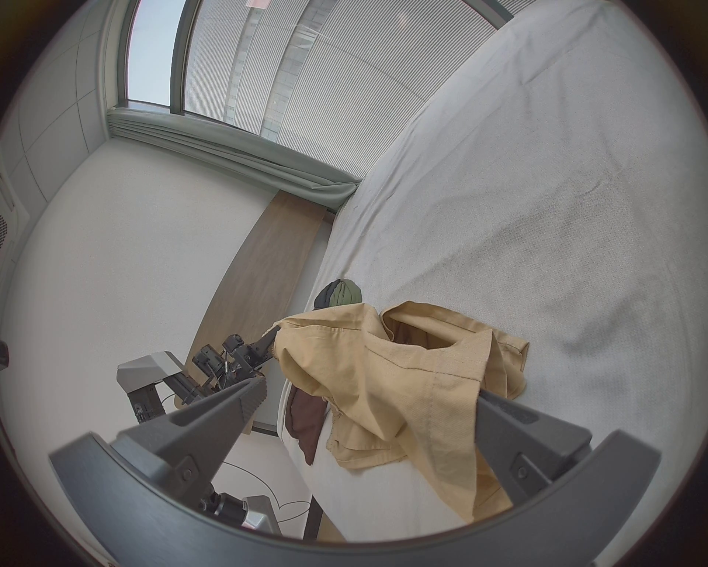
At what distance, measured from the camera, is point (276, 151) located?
101.3 centimetres

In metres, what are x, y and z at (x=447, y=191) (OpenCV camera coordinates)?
(0.177, -0.174, 0.316)

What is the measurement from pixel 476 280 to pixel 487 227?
0.243 feet

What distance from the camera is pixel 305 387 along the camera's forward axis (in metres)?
0.28

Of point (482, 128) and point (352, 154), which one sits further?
point (352, 154)

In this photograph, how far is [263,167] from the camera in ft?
3.50

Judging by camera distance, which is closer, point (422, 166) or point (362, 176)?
point (422, 166)

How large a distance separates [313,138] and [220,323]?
49.28 inches

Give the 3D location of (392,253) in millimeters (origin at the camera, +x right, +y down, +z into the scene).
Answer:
(87, -66, 419)

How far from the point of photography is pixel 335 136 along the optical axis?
3.436 feet

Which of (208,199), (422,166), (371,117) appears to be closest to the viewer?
(422,166)

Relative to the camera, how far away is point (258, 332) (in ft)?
2.88

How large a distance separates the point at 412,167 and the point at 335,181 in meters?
0.81

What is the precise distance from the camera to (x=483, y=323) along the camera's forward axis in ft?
0.56

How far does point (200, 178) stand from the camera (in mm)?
1055

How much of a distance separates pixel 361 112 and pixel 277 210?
0.83m

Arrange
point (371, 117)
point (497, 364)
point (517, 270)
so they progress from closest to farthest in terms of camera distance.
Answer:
point (497, 364)
point (517, 270)
point (371, 117)

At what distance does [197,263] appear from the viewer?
88.6 centimetres

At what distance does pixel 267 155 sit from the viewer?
3.350ft

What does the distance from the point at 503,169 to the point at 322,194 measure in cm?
115.9

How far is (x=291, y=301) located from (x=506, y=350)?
104.1 cm

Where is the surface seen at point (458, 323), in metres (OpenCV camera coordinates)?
(0.112, 0.043, 0.186)
